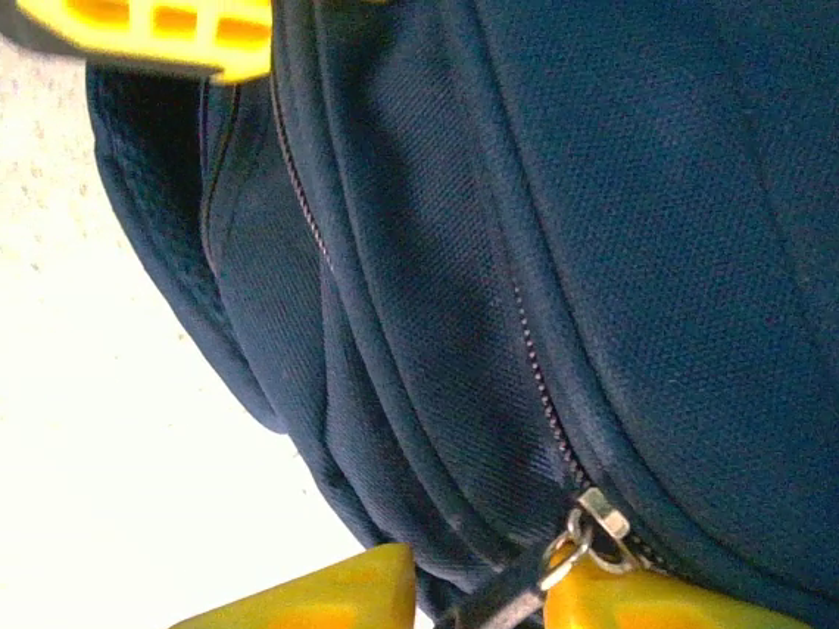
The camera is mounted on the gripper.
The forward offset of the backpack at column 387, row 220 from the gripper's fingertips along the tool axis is 0.020 m.
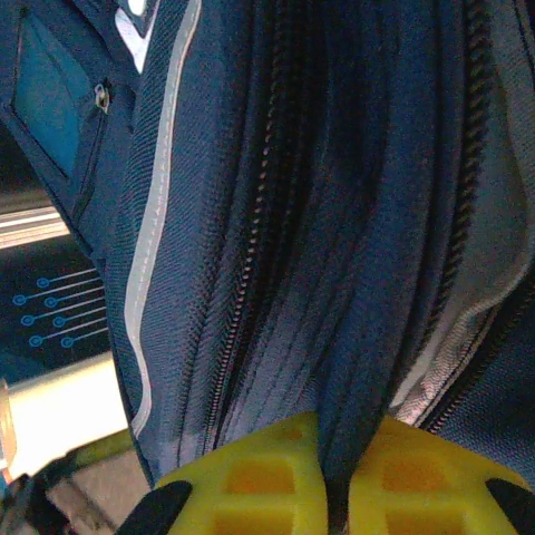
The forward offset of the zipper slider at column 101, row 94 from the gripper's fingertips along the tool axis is 0.179 m.
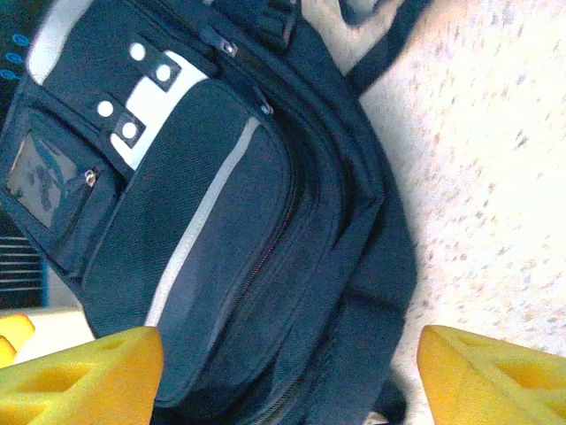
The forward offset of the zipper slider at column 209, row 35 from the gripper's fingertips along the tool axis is 0.246 m.
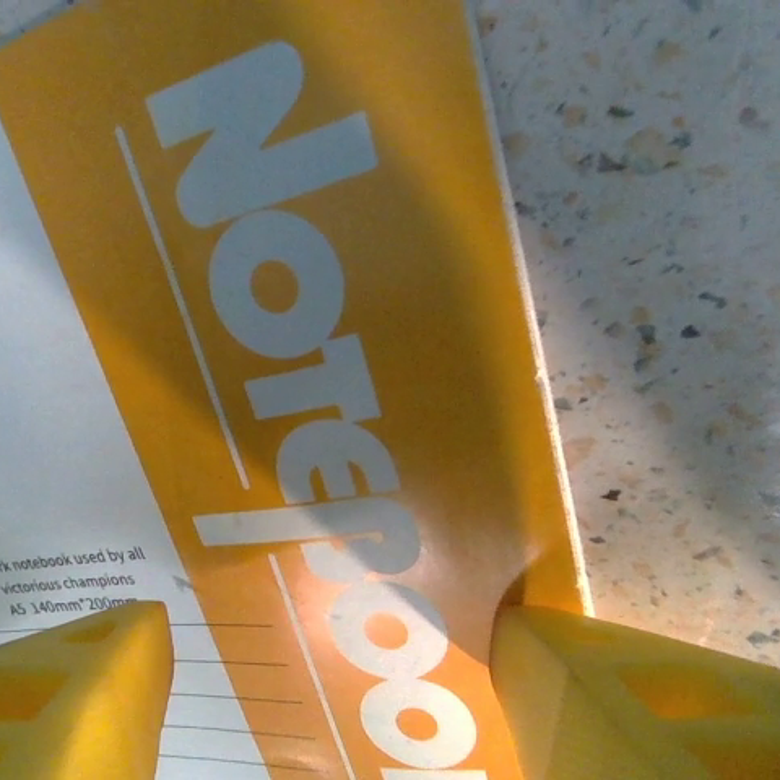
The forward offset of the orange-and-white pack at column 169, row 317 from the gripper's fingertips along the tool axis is 0.016 m.
